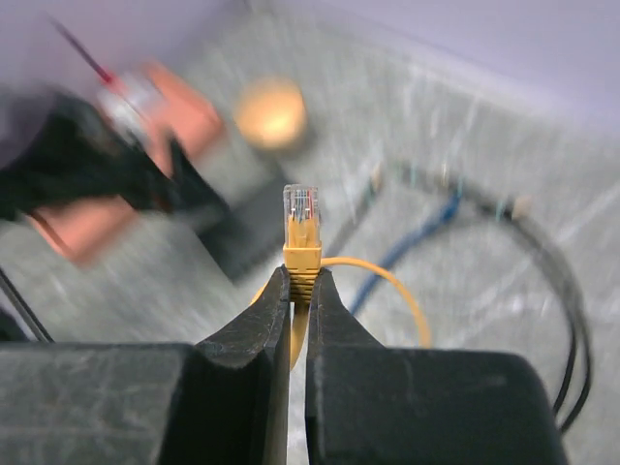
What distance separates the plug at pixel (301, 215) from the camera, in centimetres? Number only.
12.9

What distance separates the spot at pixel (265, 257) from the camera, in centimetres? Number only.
55.5

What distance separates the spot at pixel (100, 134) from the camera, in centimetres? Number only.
38.5

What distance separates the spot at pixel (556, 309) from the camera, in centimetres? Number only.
46.2

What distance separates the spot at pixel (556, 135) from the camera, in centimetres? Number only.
57.3

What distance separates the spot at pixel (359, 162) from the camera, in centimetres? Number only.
61.6

